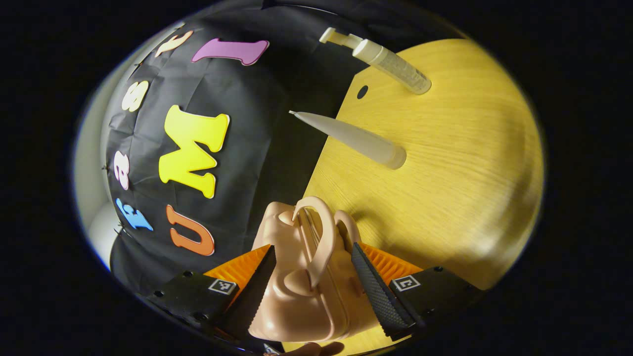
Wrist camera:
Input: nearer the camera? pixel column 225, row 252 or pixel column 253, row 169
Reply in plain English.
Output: Pixel column 253, row 169 is closer to the camera.
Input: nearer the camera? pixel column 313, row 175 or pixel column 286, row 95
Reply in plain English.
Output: Pixel column 286, row 95 is closer to the camera.
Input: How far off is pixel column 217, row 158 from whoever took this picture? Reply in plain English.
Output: The depth is 0.449 m.
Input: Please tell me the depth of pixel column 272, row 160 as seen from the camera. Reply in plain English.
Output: It's roughly 0.484 m from the lens.
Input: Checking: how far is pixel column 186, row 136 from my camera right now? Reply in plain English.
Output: About 0.393 m.
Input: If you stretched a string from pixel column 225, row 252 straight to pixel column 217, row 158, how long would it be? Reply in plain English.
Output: About 0.488 m.
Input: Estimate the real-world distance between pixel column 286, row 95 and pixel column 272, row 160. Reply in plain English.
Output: About 0.243 m, straight-line.
